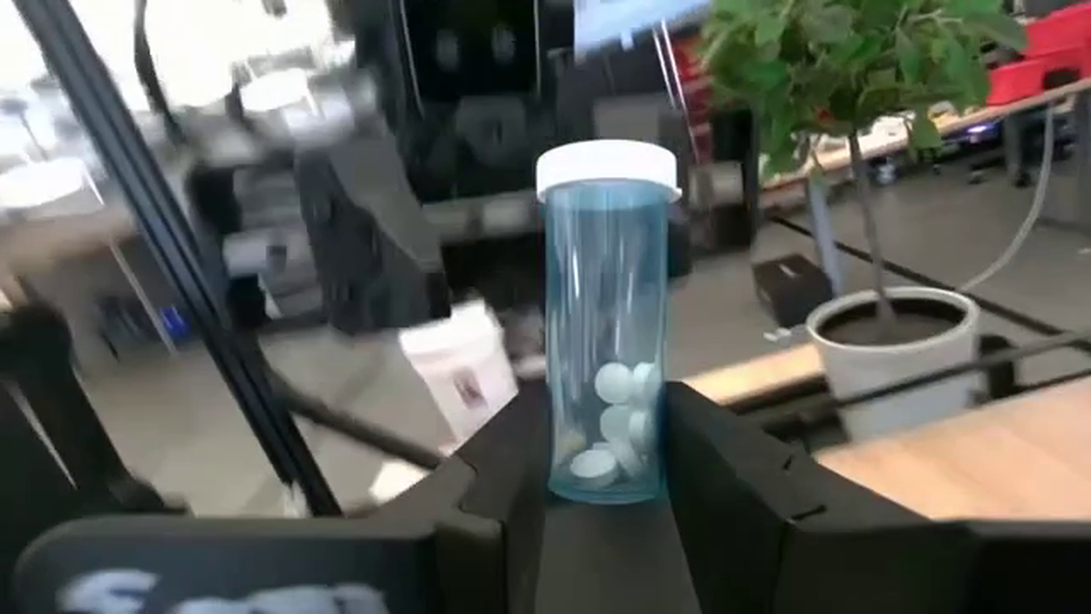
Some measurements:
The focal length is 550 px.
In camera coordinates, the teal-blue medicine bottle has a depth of 9.8 centimeters.
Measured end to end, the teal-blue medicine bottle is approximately 5.8 centimeters.
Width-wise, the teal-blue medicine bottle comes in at 2.1 centimeters.
